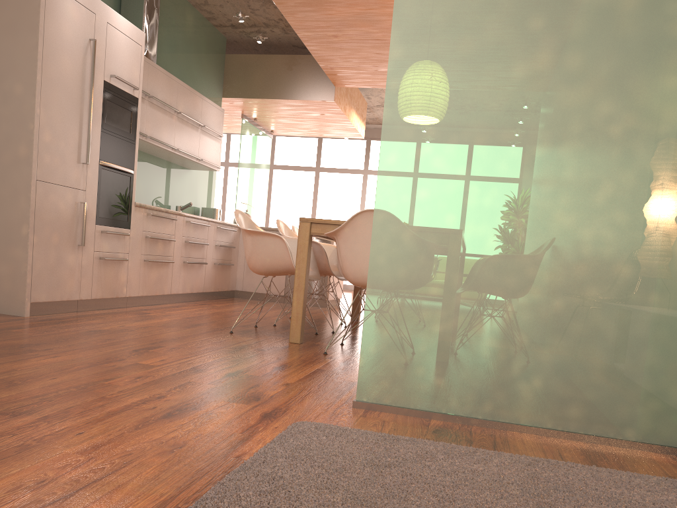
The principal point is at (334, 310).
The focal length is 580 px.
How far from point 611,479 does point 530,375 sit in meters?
0.53

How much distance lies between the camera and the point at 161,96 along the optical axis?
5.74m

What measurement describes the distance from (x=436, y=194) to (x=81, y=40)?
128 inches

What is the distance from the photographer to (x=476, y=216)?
2.09 meters

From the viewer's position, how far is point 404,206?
2144 millimetres

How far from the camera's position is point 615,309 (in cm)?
200

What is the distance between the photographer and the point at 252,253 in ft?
13.0

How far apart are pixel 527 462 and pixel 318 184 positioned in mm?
10946

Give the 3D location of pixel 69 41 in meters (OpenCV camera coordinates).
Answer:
(-1.80, -1.83, 3.98)

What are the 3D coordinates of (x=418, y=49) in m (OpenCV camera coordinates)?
(0.30, -0.94, 2.10)

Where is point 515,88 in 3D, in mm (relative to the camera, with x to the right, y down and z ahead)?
(632, -775, 2034)

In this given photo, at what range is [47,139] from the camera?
3869mm

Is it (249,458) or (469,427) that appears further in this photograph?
(469,427)

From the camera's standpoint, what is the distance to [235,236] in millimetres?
7046

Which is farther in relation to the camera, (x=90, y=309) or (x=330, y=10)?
(x=330, y=10)

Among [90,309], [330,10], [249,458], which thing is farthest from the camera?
[330,10]

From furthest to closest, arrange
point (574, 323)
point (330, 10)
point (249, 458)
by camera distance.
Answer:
point (330, 10)
point (574, 323)
point (249, 458)

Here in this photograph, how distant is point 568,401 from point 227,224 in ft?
17.4

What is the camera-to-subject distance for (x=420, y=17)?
6.87 feet

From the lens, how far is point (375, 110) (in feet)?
35.3

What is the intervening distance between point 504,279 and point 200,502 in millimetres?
1337

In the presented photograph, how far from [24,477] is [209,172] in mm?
6890

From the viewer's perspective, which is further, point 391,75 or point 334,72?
point 334,72
